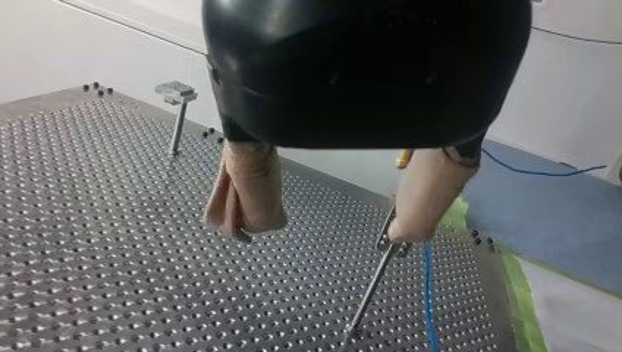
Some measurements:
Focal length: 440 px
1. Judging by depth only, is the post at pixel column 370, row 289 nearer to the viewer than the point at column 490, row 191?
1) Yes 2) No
1)
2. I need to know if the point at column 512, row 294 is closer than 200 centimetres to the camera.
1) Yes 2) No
1)
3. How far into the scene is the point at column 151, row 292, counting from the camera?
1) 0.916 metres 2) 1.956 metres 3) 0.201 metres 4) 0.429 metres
4)
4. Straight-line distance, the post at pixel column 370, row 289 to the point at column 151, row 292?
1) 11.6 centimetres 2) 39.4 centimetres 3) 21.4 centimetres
3)
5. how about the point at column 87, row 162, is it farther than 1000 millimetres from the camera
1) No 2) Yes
1)
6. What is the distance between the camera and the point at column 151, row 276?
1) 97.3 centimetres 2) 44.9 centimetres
2)
